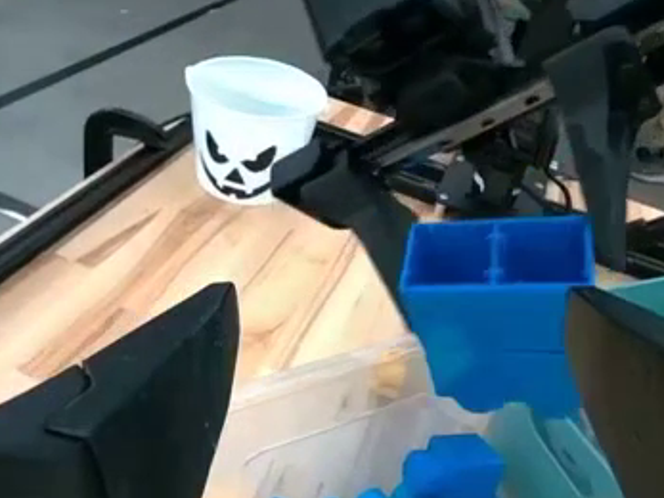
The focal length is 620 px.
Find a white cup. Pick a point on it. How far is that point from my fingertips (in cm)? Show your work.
Where the fingertips would meet: pixel (411, 315), depth ≈ 11.0 cm
White cup: pixel (259, 98), depth ≈ 70.2 cm
Forward = object depth - fingertip depth = 70.2 - 11.0 = 59.2 cm
Right of the fingertips ≈ -11.7 cm
Down from the fingertips ≈ -14.2 cm
Total distance = √(forward² + right² + down²) = √(59.2² + (-11.7)² + (-14.2)²) = 62.0 cm
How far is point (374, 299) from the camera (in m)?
0.592
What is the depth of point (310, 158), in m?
0.283
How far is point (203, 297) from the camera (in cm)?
9.9
